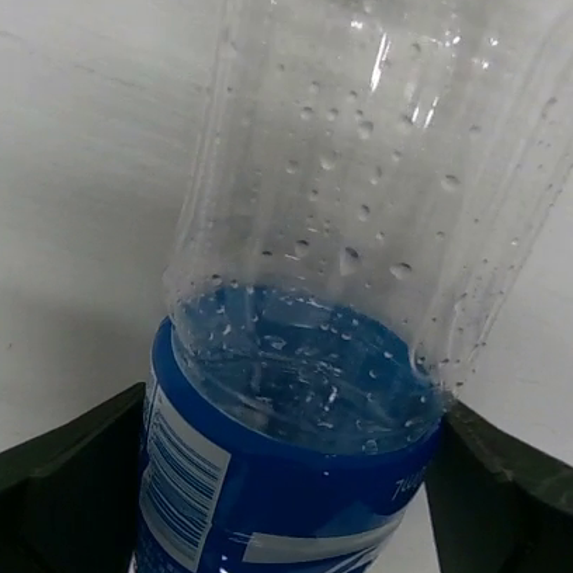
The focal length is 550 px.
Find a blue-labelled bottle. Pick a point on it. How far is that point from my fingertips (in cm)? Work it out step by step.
Where the fingertips would meet: pixel (286, 397), depth ≈ 14.9 cm
Blue-labelled bottle: pixel (391, 141), depth ≈ 12.9 cm
Forward = object depth − fingertip depth = 12.9 − 14.9 = -2.0 cm
Right of the fingertips ≈ 2.5 cm
Down from the fingertips ≈ -6.2 cm
Total distance = √(forward² + right² + down²) = √((-2.0)² + 2.5² + (-6.2)²) = 7.0 cm
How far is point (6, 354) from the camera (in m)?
0.155
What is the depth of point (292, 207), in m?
0.136
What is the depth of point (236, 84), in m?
0.123
